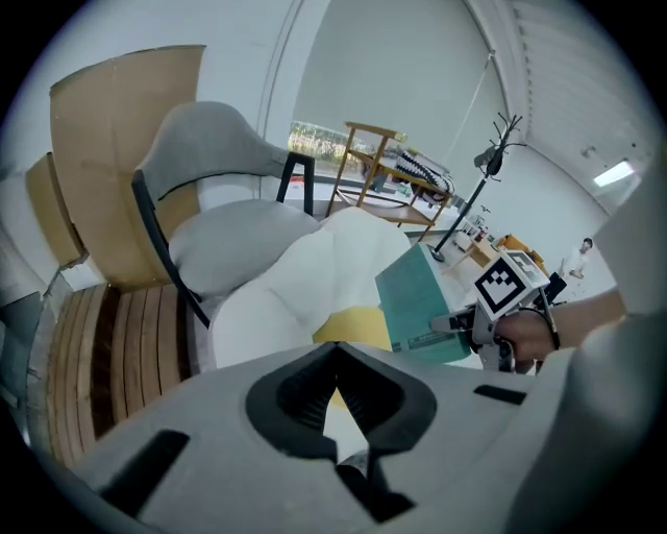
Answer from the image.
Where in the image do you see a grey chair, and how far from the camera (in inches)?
column 210, row 199, 21.2 inches

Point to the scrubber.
not in view

